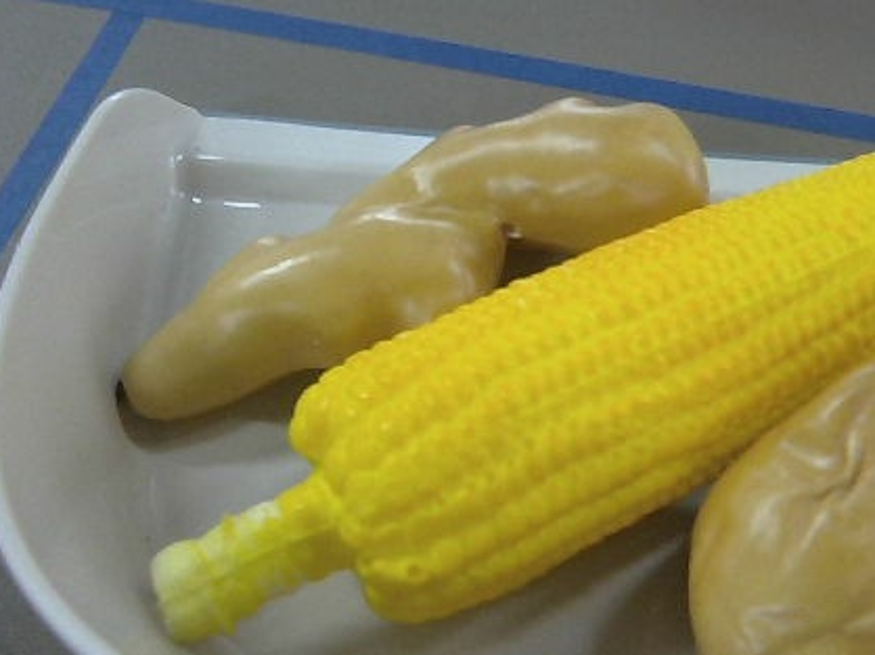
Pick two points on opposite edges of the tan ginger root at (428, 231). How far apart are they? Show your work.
Real size ≈ 13.1 cm
Opposite edges: (128, 363), (680, 122)
Size in pixels = √((680 − 128)² + (363 − 122)²) = 602 px
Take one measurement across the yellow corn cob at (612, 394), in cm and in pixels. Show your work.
Real size ≈ 4.7 cm
Opposite edges: (555, 268), (662, 503)
Size in pixels = √((662 − 555)² + (503 − 268)²) = 258 px
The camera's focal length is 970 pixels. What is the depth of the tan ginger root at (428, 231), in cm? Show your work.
Distance from the camera = focal length × real size / size in pixels = 970 × 13.1 / 602 = 21.1 cm
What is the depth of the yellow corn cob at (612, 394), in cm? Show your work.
Distance from the camera = focal length × real size / size in pixels = 970 × 4.7 / 258 = 17.7 cm
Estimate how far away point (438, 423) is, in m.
0.162
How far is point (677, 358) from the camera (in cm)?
17.1
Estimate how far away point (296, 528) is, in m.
0.165
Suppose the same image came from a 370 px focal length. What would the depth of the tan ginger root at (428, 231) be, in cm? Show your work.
Distance from the camera = focal length × real size / size in pixels = 370 × 13.1 / 602 = 8.1 cm
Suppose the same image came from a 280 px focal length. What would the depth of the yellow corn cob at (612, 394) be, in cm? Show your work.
Distance from the camera = focal length × real size / size in pixels = 280 × 4.7 / 258 = 5.1 cm
